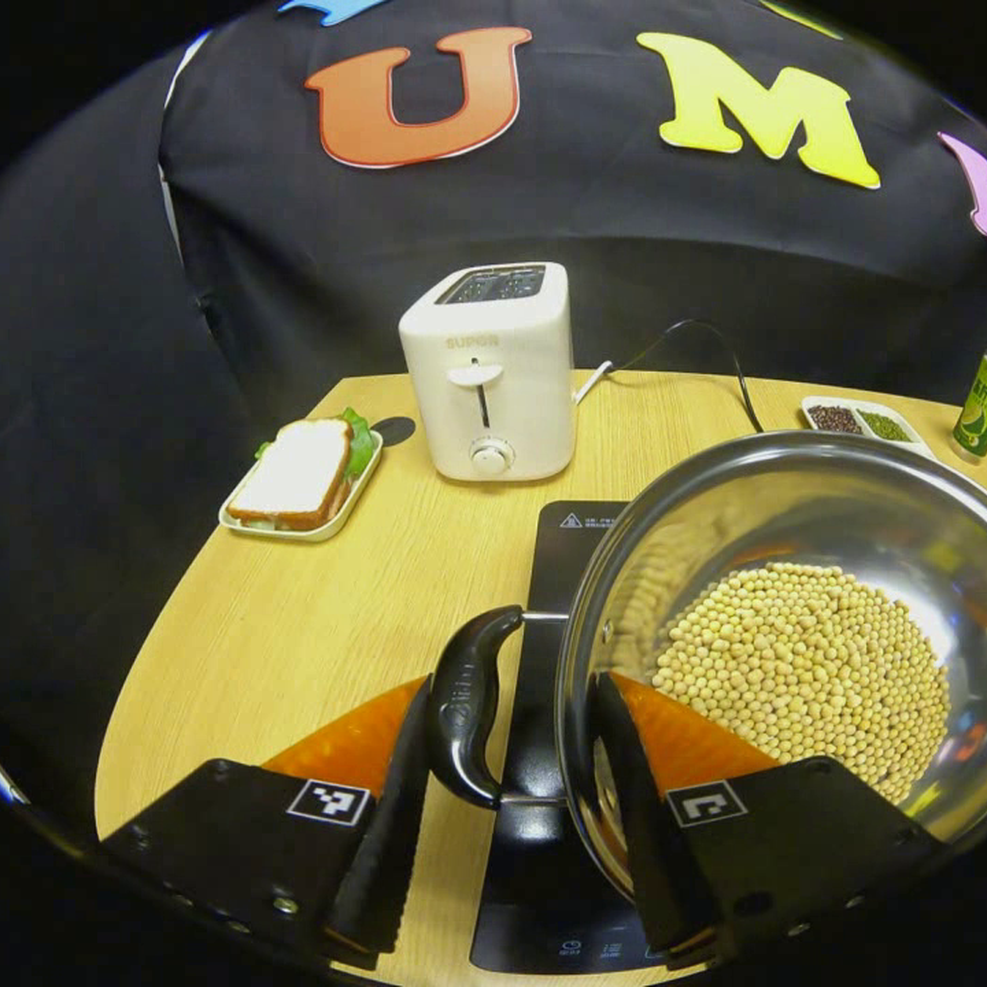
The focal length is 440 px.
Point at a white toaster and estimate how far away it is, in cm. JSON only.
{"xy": [490, 324], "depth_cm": 25.7}
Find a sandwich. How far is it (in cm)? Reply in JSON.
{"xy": [313, 461], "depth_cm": 33.0}
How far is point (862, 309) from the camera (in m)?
0.433
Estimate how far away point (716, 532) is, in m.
0.191
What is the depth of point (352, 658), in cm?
23.9
